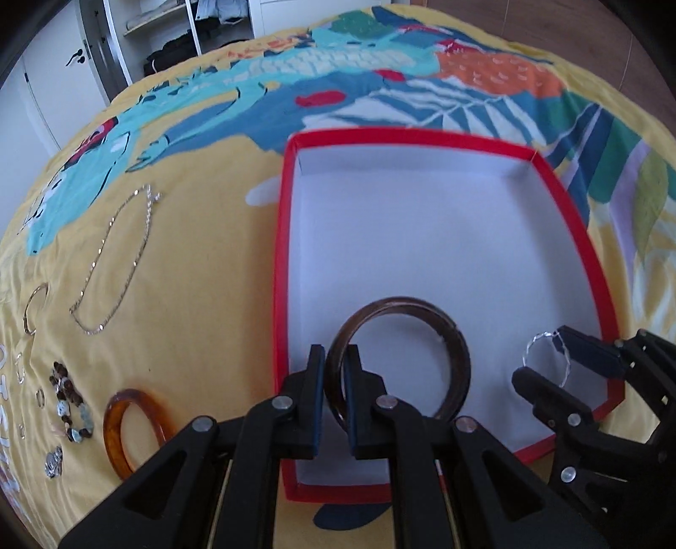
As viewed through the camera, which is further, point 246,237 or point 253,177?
point 253,177

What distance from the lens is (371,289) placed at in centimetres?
14.5

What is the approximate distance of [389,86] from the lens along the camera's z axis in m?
0.273

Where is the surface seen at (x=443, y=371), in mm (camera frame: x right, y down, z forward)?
(56, 45, 122)

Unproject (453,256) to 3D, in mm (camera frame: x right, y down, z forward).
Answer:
(75, -18, 151)

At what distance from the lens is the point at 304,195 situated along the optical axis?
0.176m

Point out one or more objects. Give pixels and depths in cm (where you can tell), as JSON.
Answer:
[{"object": "twisted silver ring bracelet", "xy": [534, 340]}, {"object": "bedspread", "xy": [190, 220], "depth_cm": 17.2}, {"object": "dark brown bangle", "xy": [458, 359]}, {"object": "amber bangle", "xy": [115, 427]}, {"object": "silver chain", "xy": [113, 262]}, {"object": "bead bracelet", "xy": [70, 400]}]

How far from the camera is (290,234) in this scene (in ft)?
0.453

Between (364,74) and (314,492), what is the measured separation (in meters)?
0.453

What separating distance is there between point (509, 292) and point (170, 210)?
0.261 m

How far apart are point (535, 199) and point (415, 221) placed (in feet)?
0.393

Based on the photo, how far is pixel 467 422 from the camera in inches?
2.47

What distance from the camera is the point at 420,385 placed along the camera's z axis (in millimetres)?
119

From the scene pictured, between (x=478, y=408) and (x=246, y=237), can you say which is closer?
(x=478, y=408)

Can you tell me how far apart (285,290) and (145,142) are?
13.87 inches

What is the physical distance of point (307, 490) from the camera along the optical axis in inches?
3.48

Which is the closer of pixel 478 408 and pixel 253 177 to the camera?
pixel 478 408

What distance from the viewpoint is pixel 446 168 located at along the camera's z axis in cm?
17.7
